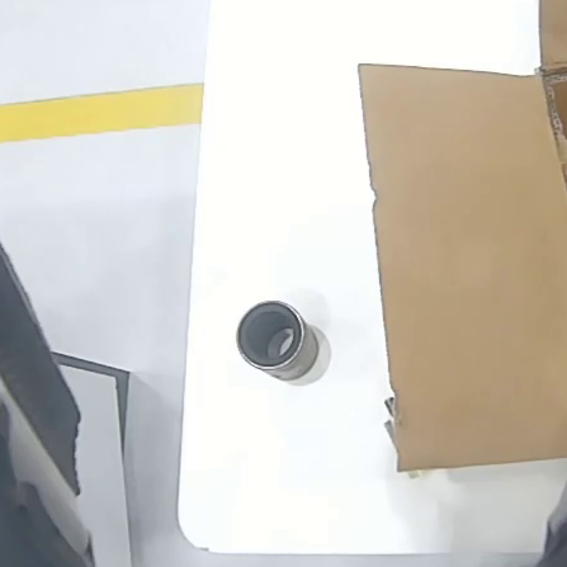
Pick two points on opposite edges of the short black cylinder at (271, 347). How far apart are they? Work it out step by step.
Real size: about 4.9 cm
Edge pixels: (253, 366), (301, 318)
Apparent size = sqrt((301 - 253)^2 + (366 - 318)^2) = 68 px
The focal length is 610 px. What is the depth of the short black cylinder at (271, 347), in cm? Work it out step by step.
Depth = focal length * real size / apparent size = 610 * 4.9 / 68 = 44.0 cm
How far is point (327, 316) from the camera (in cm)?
51.5
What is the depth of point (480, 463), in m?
0.289
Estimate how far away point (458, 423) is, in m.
0.294
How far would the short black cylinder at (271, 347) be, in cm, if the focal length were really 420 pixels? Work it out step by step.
Depth = focal length * real size / apparent size = 420 * 4.9 / 68 = 30.3 cm
